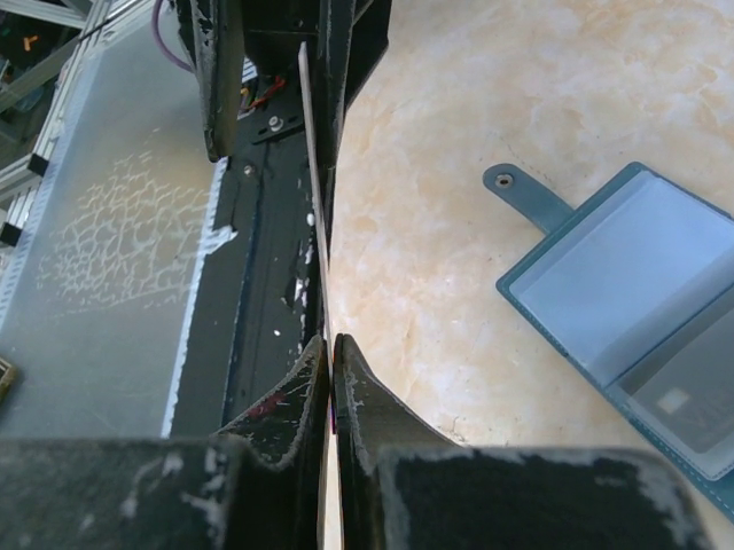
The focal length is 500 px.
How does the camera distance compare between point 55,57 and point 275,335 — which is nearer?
point 275,335

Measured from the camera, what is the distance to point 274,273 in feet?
1.287

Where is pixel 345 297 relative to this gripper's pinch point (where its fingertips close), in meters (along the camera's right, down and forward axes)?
(-0.005, -0.006, 0.202)

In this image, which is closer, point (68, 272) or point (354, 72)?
point (354, 72)

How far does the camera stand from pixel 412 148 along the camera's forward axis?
37.5 cm

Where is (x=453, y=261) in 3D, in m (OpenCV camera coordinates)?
(0.055, -0.008, 0.318)

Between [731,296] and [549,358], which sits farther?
[549,358]

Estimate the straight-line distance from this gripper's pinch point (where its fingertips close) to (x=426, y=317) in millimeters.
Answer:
170

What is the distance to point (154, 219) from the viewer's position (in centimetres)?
50.8

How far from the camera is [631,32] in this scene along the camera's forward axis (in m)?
0.320

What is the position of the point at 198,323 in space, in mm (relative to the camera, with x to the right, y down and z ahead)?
(-141, 41, 409)

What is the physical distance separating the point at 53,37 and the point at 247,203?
367.6 centimetres

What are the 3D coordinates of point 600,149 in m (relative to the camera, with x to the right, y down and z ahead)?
(0.138, -0.074, 0.298)

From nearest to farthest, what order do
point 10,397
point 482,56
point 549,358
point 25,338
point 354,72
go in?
point 354,72 < point 549,358 < point 482,56 < point 10,397 < point 25,338

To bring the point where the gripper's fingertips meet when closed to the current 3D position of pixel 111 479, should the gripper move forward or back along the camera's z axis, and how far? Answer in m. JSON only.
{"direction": "back", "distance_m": 0.117}

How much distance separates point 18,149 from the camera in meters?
3.433

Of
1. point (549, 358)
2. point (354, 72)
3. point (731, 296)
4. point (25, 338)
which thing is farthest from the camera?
point (25, 338)

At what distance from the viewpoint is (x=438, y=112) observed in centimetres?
37.6

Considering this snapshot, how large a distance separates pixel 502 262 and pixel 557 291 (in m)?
0.043

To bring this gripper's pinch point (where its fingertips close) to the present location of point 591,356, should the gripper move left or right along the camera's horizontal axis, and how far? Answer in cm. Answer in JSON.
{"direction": "right", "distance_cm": 12.0}

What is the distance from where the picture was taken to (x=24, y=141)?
11.269ft

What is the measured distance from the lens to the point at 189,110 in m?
0.565

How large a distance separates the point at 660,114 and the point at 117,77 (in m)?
0.727

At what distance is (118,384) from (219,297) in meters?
0.128

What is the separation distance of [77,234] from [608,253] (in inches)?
22.85

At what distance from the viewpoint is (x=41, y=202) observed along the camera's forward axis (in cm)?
68.6

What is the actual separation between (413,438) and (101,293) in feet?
1.688
